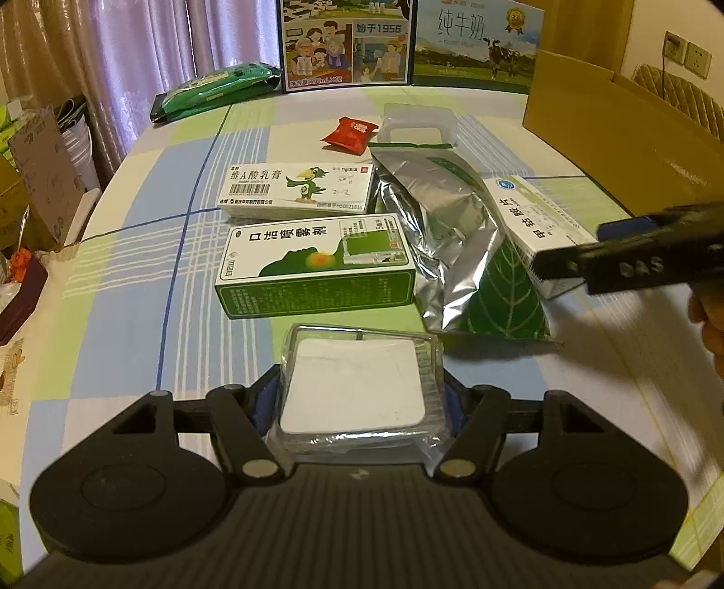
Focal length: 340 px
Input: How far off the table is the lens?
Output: About 16.4 cm.
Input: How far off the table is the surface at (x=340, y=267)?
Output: About 2.9 cm.
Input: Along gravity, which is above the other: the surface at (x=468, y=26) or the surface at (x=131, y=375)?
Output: The surface at (x=468, y=26).
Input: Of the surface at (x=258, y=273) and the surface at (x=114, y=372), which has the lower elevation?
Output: The surface at (x=114, y=372).
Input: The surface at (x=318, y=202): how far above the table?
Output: About 2.8 cm.
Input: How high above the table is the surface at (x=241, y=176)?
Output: About 3.0 cm.
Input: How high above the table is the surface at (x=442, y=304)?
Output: About 2.6 cm.
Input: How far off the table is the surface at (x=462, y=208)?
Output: About 4.5 cm.
